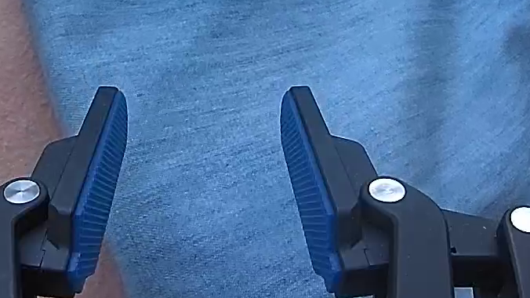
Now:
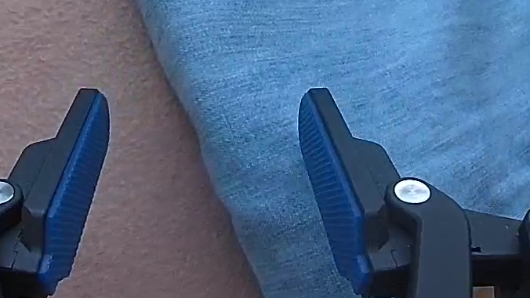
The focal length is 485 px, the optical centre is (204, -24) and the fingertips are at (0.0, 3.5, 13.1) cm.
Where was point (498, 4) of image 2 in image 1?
[457, 47]
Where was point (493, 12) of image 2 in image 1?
[451, 58]
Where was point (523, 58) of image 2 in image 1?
[485, 103]
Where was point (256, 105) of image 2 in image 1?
[164, 222]
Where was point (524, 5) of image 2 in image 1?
[488, 37]
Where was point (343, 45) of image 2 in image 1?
[275, 131]
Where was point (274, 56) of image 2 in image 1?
[189, 160]
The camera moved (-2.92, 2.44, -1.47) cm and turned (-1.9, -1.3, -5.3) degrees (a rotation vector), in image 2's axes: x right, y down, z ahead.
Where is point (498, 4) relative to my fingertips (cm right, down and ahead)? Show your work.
In image 1: (457, 47)
Lens distortion: too large to triangulate
Depth by eye ~ 22.3 cm
Right of the camera ~ 15.6 cm
Down from the camera ~ 1.5 cm
Offset = (right, down, depth) - fingertips = (15.6, 1.5, 22.3) - (0.0, 3.5, 13.1) = (15.6, -2.0, 9.2) cm
Between the fingers? no
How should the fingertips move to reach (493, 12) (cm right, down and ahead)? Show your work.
In image 1: (451, 58)
Lens distortion: too large to triangulate
Depth by eye ~ 21.8 cm
Right of the camera ~ 14.9 cm
Down from the camera ~ 1.9 cm
Offset = (right, down, depth) - fingertips = (14.9, 1.9, 21.8) - (0.0, 3.5, 13.1) = (14.9, -1.6, 8.7) cm
Between the fingers? no
